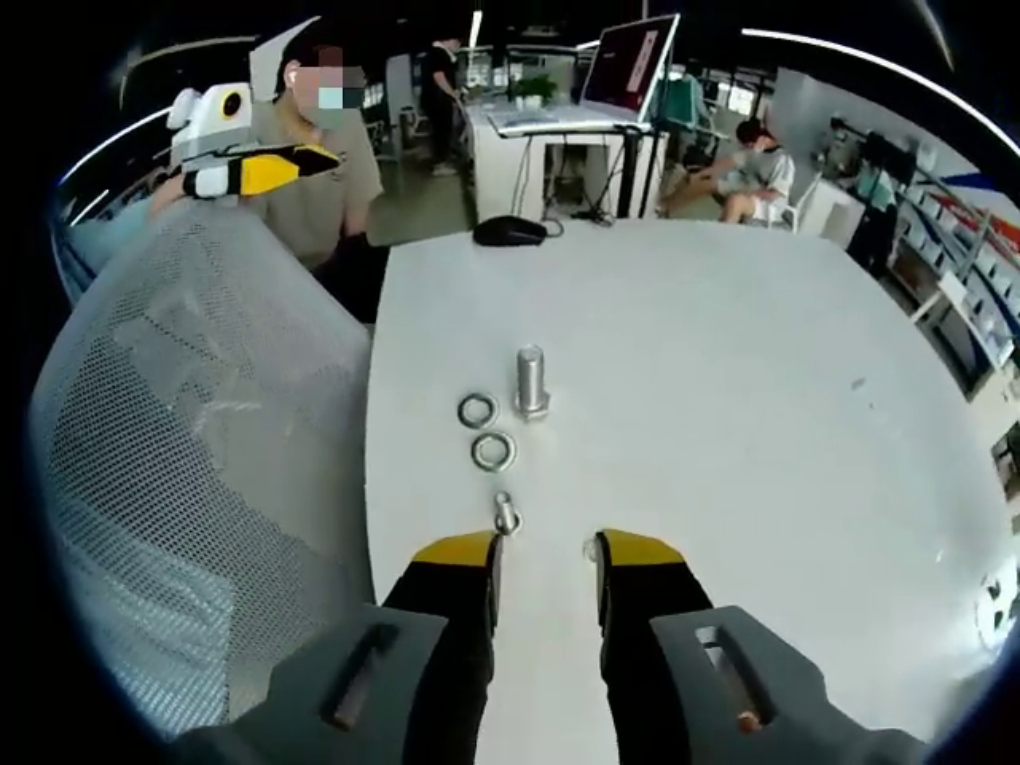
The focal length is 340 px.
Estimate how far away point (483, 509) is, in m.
0.236
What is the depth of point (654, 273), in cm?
44.0
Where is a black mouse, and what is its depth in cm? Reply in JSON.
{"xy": [504, 230], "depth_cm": 45.7}
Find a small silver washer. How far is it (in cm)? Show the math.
Position in the image: (469, 399)
Edge pixels: (458, 411), (498, 411)
Apparent size = 498 - 458 = 40 px
Physical size: about 3.5 cm
Depth = focal length * physical size / apparent size = 340 * 3.5 / 40 = 29.8 cm
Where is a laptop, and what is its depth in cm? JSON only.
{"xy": [600, 107], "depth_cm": 55.1}
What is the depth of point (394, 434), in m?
0.275
